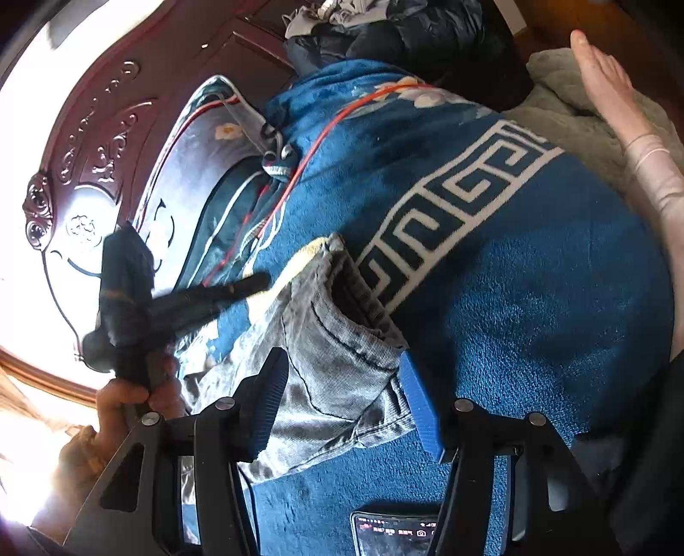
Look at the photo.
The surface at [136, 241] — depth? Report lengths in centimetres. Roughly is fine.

18 centimetres

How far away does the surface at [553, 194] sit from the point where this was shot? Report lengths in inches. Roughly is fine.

5 inches

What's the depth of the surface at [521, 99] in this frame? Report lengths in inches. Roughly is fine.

16 inches

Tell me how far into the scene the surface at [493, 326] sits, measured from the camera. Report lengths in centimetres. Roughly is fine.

12 centimetres

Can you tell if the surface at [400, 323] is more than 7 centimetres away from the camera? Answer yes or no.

yes

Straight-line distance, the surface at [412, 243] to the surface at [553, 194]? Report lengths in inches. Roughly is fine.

4 inches

